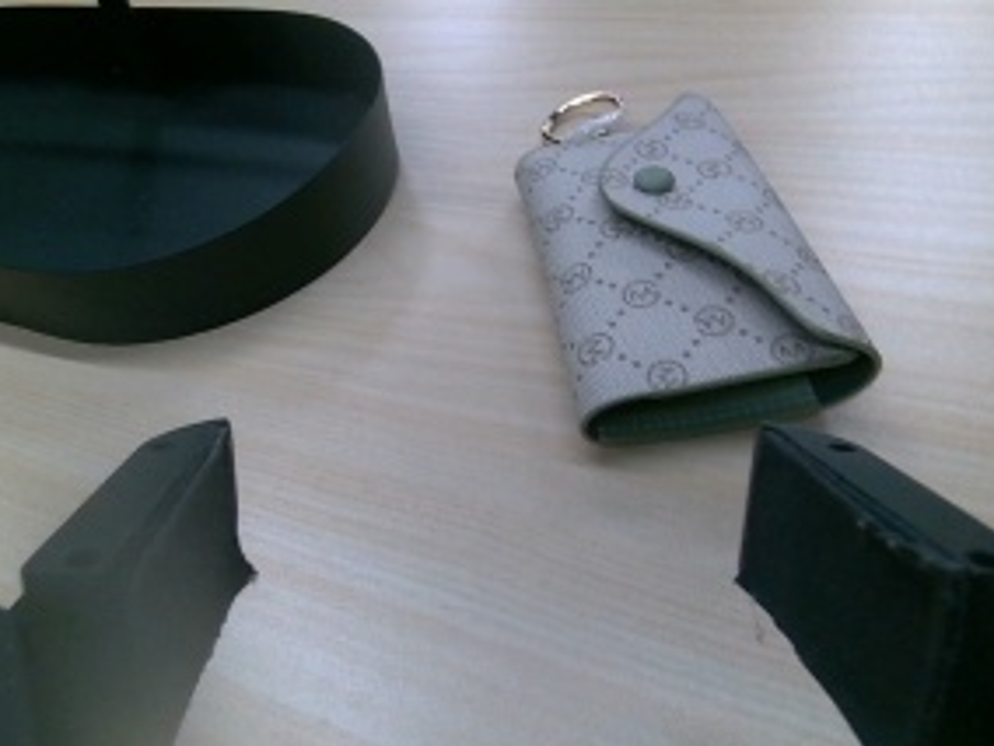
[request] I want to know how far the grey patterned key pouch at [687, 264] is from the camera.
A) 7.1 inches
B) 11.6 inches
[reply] A) 7.1 inches
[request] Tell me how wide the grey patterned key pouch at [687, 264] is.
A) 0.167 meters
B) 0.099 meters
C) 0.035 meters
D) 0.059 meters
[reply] D) 0.059 meters
